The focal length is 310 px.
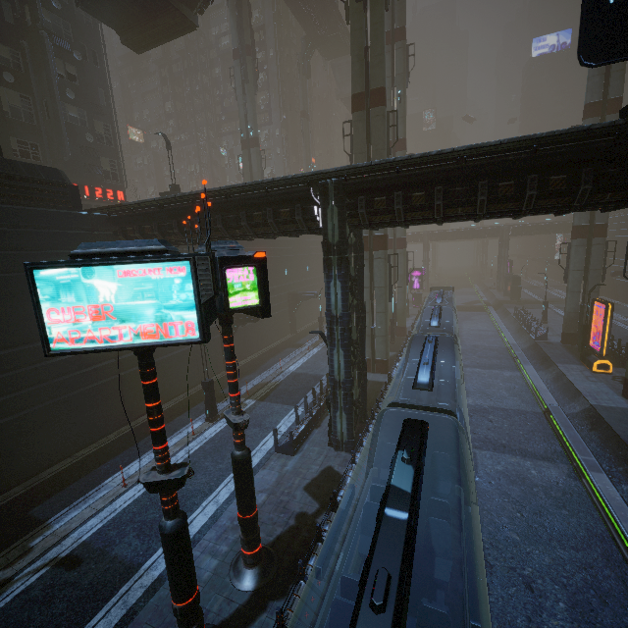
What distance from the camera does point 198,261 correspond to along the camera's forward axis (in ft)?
16.8

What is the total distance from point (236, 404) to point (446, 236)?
61146mm

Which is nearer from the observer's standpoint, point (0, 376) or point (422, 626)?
point (422, 626)

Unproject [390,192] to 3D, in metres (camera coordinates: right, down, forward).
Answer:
(2.81, -4.48, 11.61)

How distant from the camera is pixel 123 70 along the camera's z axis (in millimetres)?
64938

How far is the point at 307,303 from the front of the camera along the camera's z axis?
136 ft

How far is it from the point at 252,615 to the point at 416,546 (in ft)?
16.7

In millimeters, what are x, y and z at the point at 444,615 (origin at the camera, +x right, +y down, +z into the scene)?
(1842, 4275, 4449)

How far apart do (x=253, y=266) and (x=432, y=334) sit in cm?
1250

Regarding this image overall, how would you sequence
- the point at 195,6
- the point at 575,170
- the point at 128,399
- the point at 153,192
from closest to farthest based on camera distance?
the point at 575,170 < the point at 128,399 < the point at 195,6 < the point at 153,192

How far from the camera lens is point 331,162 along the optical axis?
75.9 meters

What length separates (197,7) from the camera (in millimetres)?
22000

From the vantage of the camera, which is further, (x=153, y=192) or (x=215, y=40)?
(x=153, y=192)

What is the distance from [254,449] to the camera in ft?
50.2

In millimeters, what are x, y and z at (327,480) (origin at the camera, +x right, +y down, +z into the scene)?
(548, 6878, 12984)

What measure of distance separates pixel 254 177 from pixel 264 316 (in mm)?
33053

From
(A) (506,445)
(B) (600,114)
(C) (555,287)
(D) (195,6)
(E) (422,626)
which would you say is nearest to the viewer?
(E) (422,626)

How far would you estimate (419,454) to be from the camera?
251 inches

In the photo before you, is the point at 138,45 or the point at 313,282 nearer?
the point at 138,45

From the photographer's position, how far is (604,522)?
1148cm

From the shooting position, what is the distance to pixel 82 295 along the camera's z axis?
504 centimetres

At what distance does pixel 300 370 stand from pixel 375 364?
5.98 m

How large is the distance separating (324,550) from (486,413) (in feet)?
58.3
